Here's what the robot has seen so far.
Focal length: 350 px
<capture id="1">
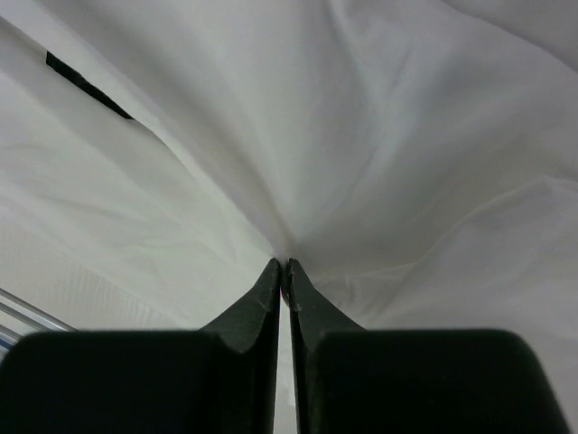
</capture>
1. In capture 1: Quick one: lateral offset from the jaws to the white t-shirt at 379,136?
Approximately 3.7 cm right.
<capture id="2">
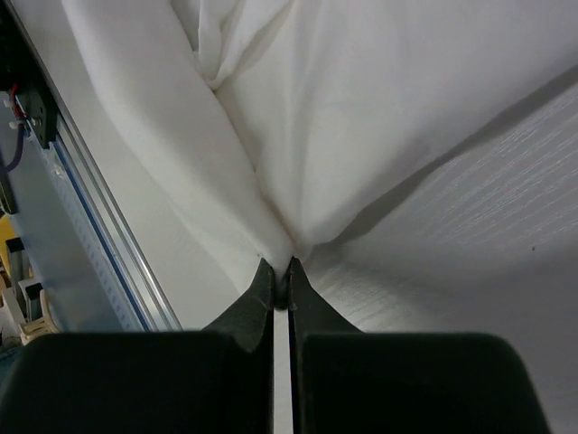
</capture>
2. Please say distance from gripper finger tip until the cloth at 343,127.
Around 6.2 cm, I'd say.
